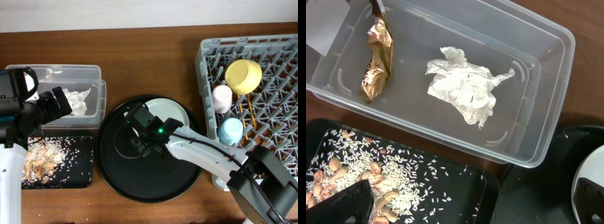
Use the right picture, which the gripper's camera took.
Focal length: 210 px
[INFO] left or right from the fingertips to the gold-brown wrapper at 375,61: left
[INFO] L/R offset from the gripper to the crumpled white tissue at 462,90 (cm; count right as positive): -1.8
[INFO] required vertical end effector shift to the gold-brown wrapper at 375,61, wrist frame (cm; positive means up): +1.3
